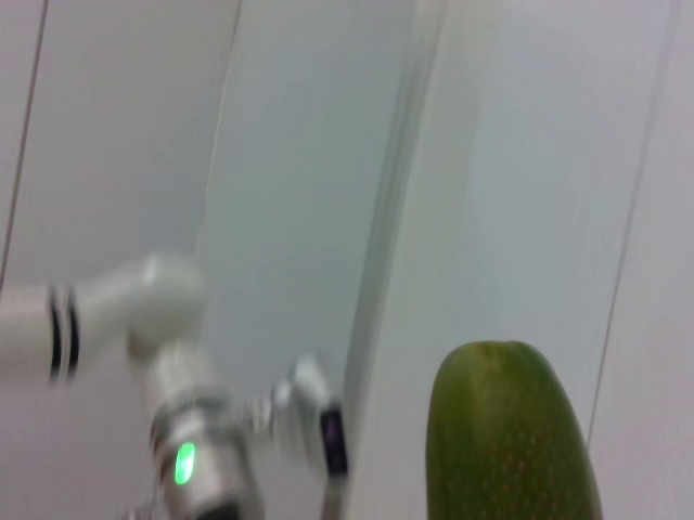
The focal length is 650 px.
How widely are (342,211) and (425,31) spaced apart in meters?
0.29

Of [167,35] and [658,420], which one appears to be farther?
[167,35]

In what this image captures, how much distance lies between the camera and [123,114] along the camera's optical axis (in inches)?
35.61

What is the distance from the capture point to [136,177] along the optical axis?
926 mm

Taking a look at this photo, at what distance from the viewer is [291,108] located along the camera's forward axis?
959mm

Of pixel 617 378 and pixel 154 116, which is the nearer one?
pixel 617 378

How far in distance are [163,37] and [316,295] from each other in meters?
0.43

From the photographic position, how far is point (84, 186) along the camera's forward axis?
2.993 ft

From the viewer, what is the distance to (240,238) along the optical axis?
97.8cm

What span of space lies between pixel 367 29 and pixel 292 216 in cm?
29.2

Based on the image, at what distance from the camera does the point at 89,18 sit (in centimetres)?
86.6

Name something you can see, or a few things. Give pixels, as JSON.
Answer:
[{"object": "cucumber", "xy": [510, 432]}]

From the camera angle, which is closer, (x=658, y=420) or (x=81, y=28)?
(x=658, y=420)

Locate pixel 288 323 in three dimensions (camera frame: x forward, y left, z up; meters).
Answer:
(1.022, 0.102, -0.095)

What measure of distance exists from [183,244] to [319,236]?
0.660ft

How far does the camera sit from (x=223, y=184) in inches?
37.62

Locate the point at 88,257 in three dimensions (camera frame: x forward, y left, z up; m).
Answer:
(0.929, 0.373, 0.007)

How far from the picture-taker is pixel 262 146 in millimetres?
959
